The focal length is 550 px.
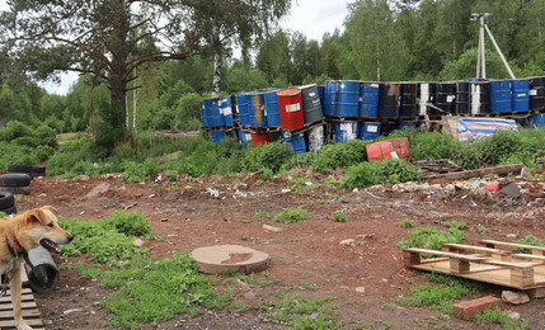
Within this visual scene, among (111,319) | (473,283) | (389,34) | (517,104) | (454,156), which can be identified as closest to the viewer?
(111,319)

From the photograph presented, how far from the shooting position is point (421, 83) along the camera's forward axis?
1926 cm

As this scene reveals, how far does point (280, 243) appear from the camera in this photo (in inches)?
337

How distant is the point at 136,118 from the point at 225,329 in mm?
32273

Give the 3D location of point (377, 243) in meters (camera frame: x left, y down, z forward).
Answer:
(-1.56, 1.17, 8.34)

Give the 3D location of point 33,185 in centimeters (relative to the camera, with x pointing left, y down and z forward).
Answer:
(705, 62, 1557)

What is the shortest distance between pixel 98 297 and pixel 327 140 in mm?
13439

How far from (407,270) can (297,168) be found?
9565 mm

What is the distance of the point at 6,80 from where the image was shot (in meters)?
19.9

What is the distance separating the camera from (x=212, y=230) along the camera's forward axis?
952 centimetres

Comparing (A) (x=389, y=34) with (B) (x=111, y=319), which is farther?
(A) (x=389, y=34)

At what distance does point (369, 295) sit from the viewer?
6184 mm

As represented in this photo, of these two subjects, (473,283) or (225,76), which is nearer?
(473,283)

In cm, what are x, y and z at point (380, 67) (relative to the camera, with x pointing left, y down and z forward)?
(-970, -881, 5029)

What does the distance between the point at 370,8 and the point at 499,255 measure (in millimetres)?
45972

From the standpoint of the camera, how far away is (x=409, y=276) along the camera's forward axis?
685 centimetres

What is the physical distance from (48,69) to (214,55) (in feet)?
20.3

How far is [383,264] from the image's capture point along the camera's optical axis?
7.30m

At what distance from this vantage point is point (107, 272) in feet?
22.3

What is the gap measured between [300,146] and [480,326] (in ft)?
42.9

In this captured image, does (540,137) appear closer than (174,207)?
No

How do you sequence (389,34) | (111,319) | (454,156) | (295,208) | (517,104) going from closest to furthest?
(111,319)
(295,208)
(454,156)
(517,104)
(389,34)

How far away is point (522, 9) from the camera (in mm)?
51295
